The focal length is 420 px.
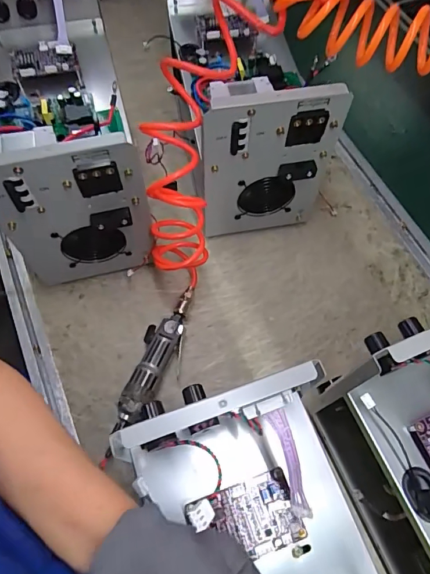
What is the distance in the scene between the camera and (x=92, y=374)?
1.994ft

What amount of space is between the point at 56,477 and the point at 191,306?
38.9cm

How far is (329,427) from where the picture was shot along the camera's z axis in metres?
0.588

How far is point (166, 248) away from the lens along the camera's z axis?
0.636 m

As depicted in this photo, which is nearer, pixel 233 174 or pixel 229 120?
pixel 229 120

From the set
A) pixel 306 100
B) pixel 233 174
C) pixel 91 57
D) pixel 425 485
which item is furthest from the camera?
pixel 91 57

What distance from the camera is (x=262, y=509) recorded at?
369 mm

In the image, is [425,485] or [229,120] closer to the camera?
[425,485]

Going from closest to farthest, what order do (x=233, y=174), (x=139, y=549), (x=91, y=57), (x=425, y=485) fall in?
(x=139, y=549) → (x=425, y=485) → (x=233, y=174) → (x=91, y=57)

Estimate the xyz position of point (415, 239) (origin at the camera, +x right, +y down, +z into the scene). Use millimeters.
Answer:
(349, -83, 720)

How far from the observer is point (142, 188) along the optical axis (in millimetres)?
509

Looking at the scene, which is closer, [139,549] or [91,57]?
[139,549]

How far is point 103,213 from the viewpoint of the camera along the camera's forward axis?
530 millimetres

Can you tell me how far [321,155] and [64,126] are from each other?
0.342 metres

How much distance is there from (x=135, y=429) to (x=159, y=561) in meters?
0.087

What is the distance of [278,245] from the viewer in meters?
0.716

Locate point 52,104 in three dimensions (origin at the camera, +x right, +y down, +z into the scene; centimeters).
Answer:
(-22.4, -25.1, 57.3)

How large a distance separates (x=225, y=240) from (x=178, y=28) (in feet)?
1.268

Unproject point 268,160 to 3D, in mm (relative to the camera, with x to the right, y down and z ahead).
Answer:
(71, -169, 554)

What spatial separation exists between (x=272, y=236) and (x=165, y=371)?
11.60 inches

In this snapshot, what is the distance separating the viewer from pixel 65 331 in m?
0.641

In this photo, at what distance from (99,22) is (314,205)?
46.5 centimetres

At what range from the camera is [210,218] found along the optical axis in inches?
25.86
